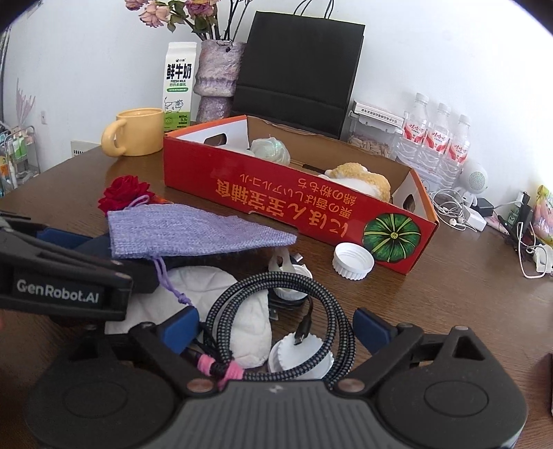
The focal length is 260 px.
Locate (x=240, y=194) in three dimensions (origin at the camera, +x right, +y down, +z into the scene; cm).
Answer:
(-4.1, -6.1, 28.0)

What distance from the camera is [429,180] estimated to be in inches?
18.34

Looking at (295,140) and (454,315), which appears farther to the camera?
(295,140)

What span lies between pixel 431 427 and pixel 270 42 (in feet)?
2.063

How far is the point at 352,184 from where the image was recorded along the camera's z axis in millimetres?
306

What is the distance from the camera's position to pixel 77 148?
0.899 m

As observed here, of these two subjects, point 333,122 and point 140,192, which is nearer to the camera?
point 140,192

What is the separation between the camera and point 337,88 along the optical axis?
1.453ft

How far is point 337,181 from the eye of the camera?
1.013 ft

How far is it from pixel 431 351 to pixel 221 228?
0.166 m

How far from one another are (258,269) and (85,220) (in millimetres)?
206

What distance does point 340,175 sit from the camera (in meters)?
0.356

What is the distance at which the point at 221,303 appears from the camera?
145mm

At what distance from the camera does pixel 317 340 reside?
0.152 metres

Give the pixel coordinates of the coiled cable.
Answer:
[277,311]

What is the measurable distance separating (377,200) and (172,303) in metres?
0.195

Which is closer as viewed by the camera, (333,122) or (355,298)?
(355,298)

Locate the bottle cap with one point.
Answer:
(301, 356)

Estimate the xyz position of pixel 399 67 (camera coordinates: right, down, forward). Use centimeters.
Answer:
(29.2, -43.7, 45.0)
